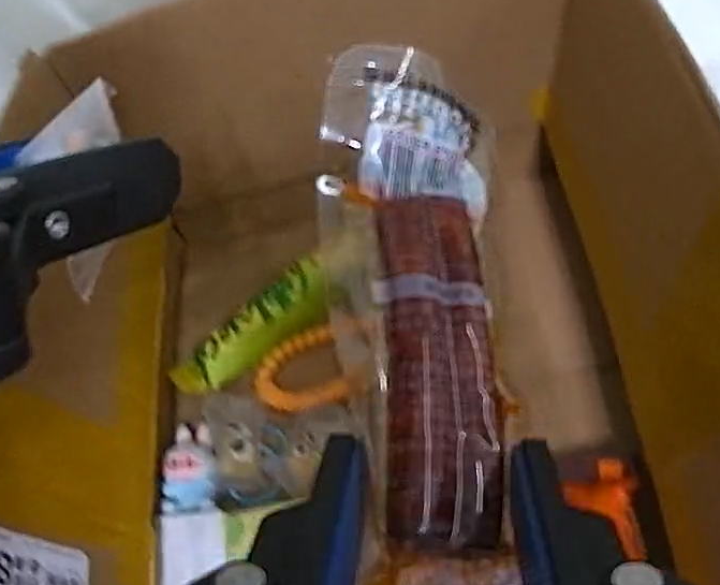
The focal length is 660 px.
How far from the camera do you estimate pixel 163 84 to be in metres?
0.263

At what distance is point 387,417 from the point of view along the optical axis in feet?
0.404

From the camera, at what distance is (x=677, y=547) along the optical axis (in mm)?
199

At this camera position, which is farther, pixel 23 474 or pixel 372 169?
pixel 23 474

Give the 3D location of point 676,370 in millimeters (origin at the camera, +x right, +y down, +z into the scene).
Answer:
(98, 25, 188)

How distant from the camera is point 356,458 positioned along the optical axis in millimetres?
111

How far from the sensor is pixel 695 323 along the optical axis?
0.560 ft

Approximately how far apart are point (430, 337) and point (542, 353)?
0.166 m

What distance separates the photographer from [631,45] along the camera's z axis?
0.189m

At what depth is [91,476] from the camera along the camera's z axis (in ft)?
0.768

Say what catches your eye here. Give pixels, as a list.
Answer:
- long clear sausage pack [435,352]

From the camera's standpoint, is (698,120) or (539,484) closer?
(539,484)

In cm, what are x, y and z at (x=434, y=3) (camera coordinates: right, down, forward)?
(2.7, -11.2, 23.7)

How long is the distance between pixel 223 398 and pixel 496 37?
19.9 centimetres

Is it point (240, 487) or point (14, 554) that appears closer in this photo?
point (14, 554)

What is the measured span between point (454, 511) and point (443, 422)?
0.66 inches

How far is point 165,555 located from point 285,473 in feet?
0.213

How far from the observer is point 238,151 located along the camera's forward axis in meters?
0.299
